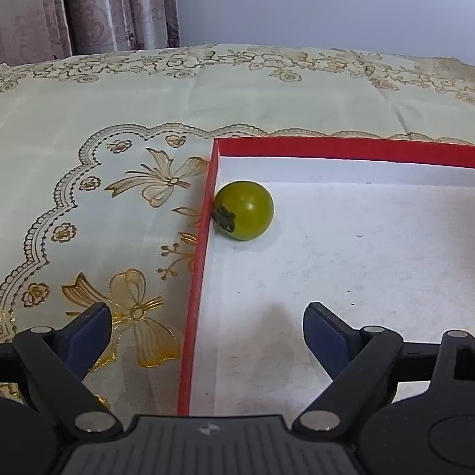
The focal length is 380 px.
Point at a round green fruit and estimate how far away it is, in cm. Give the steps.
Pixel: (243, 206)
Endpoints: (215, 195), (270, 223)
Span in pixels = sqrt((270 - 215)**2 + (223 - 195)**2) = 62 px
Real span ~ 3.5 cm
Distance = focal length * real span / span in pixels = 380 * 3.5 / 62 = 21.5 cm
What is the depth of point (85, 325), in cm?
11.6
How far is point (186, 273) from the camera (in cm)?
21.6
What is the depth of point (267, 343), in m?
0.178
